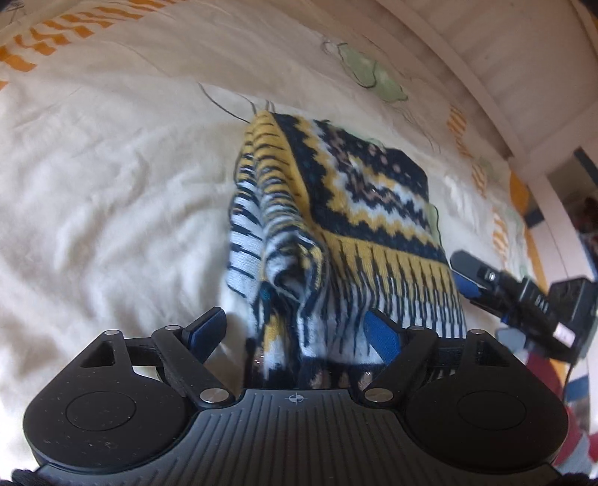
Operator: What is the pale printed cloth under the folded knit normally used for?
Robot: Covering a bed
Operator: Tell me the distance between the camera and the cream leaf-print bed sheet at (112, 194). Roughly is fine.
Robot: Estimated at 13 cm.
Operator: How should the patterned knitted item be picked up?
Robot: Grip a thick fold gently and lift slowly so the knit doesn't snag or stretch.
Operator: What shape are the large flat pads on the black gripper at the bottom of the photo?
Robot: Rounded, like discs
Operator: What distance separates point (235, 120) from the camera? Roughly is fine.
Robot: 21 cm, roughly.
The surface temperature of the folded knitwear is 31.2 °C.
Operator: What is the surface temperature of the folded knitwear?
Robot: 31.2 °C
